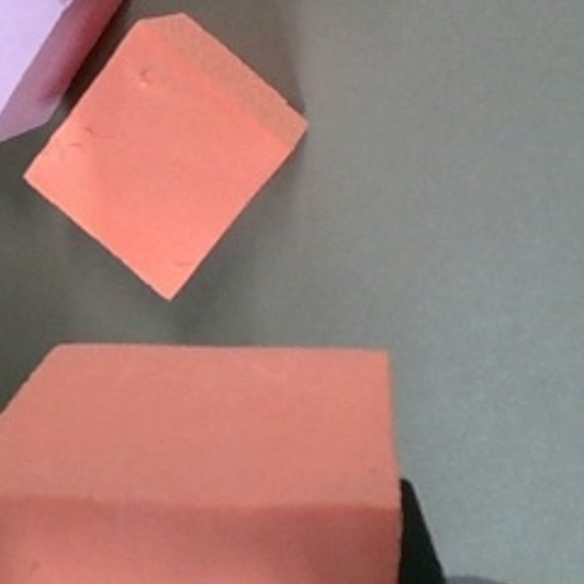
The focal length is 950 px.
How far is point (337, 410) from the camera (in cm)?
14.4
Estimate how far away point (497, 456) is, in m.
0.349
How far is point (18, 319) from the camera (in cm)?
36.5
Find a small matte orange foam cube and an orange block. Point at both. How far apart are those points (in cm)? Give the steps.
Small matte orange foam cube: pixel (178, 132), depth ≈ 27.9 cm
Orange block: pixel (173, 521), depth ≈ 11.8 cm
Offset in the image plane ≈ 6.1 cm
Depth offset = 27.9 − 11.8 = 16.1 cm
Total distance = √(offset in the image plane² + depth offset²) = √(6.1² + 16.1²) = 17.2 cm
